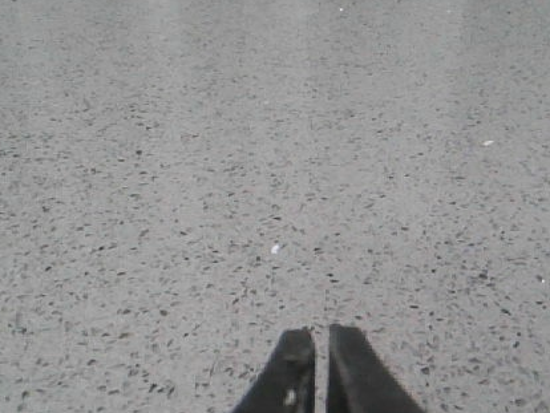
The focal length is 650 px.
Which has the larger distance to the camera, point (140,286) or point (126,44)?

point (126,44)

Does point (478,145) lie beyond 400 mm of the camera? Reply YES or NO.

NO

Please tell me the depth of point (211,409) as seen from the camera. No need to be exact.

169 mm

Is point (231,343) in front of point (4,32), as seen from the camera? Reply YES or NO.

YES

